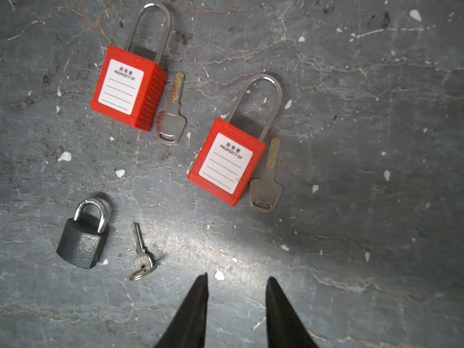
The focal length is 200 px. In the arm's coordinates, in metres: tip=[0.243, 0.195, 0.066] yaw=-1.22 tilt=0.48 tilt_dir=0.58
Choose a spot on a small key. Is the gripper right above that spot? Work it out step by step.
Small key: at (140, 256)
Where the gripper would land: (243, 243)
Error right in the picture: about -0.083 m
Error up in the picture: about -0.011 m
Picture right, in the arm's axes = (cos(yaw), sin(yaw)) = (cos(-1.22), sin(-1.22)) = (0.344, -0.939)
Picture up, in the arm's axes = (-sin(yaw), cos(yaw)) = (0.939, 0.344)
Move = error right * picture right + error up * picture up = -0.083 * (0.344, -0.939) + (-0.011) * (0.939, 0.344) = (-0.039, 0.074) m
Target = tip + move = (0.243, 0.195) + (-0.039, 0.074) = (0.204, 0.269) m
Distance to move = sqrt((-0.039)^2 + 0.074^2) = 0.084 m
Lined up (within 0.02 m)? 0.084 >= 0.02, so no
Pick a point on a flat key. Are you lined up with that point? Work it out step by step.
Flat key: at (172, 117)
Where the gripper would land: (243, 243)
Error right in the picture: about -0.055 m
Error up in the picture: about 0.092 m
Picture right, in the arm's axes = (cos(yaw), sin(yaw)) = (cos(-1.22), sin(-1.22)) = (0.344, -0.939)
Picture up, in the arm's axes = (-sin(yaw), cos(yaw)) = (0.939, 0.344)
Move = error right * picture right + error up * picture up = -0.055 * (0.344, -0.939) + 0.092 * (0.939, 0.344) = (0.067, 0.083) m
Target = tip + move = (0.243, 0.195) + (0.067, 0.083) = (0.310, 0.278) m
Distance to move = sqrt(0.067^2 + 0.083^2) = 0.107 m
Lined up (within 0.02 m)? 0.107 >= 0.02, so no
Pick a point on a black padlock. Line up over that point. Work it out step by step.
Black padlock: at (83, 238)
Where the gripper would land: (243, 243)
Error right in the picture: about -0.124 m
Error up in the picture: about 0.004 m
Picture right, in the arm's axes = (cos(yaw), sin(yaw)) = (cos(-1.22), sin(-1.22)) = (0.344, -0.939)
Picture up, in the arm's axes = (-sin(yaw), cos(yaw)) = (0.939, 0.344)
Move = error right * picture right + error up * picture up = -0.124 * (0.344, -0.939) + 0.004 * (0.939, 0.344) = (-0.039, 0.118) m
Target = tip + move = (0.243, 0.195) + (-0.039, 0.118) = (0.204, 0.313) m
Distance to move = sqrt((-0.039)^2 + 0.118^2) = 0.124 m
Lined up before the move (within 0.02 m)? 0.124 >= 0.02, so no
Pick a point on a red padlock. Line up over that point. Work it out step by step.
Red padlock: at (130, 90)
Where the gripper would land: (243, 243)
Error right in the picture: about -0.078 m
Error up in the picture: about 0.106 m
Picture right, in the arm's axes = (cos(yaw), sin(yaw)) = (cos(-1.22), sin(-1.22)) = (0.344, -0.939)
Picture up, in the arm's axes = (-sin(yaw), cos(yaw)) = (0.939, 0.344)
Move = error right * picture right + error up * picture up = -0.078 * (0.344, -0.939) + 0.106 * (0.939, 0.344) = (0.073, 0.110) m
Target = tip + move = (0.243, 0.195) + (0.073, 0.110) = (0.316, 0.305) m
Distance to move = sqrt(0.073^2 + 0.110^2) = 0.132 m
Lined up before the move (within 0.02 m)? 0.132 >= 0.02, so no
